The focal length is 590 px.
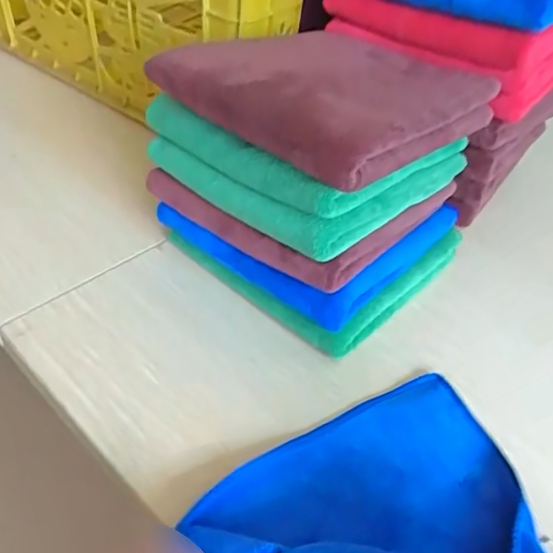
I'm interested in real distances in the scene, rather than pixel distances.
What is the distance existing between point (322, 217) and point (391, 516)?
179mm

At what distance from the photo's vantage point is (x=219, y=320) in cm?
45.4

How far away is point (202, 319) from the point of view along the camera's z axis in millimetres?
454

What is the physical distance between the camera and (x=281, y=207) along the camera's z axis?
0.365 metres

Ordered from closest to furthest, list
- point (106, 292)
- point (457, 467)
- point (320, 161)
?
1. point (320, 161)
2. point (457, 467)
3. point (106, 292)

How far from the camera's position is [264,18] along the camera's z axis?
50.5 cm

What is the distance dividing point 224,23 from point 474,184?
25.1 cm

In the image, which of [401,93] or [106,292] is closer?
[401,93]

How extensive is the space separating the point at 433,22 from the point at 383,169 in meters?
0.187

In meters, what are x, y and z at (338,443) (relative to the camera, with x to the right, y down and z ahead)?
(0.039, 0.104, 0.367)

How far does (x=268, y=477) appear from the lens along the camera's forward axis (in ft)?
1.122

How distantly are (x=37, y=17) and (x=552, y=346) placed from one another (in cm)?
65.1

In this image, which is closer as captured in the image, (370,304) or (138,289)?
(370,304)

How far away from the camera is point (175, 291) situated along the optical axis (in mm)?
469

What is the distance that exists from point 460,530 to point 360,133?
23.2 cm

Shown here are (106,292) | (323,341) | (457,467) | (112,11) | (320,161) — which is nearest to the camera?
(320,161)

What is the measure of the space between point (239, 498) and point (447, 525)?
0.399 ft

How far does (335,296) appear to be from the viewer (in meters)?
0.386

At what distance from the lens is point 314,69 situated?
1.242ft

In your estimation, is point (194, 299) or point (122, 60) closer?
point (194, 299)

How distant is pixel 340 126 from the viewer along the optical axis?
32.1cm

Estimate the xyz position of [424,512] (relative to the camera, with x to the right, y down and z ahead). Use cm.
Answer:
(8.7, 13.8, 34.5)

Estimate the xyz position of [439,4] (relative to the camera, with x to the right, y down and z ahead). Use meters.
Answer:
(0.121, -0.202, 0.438)
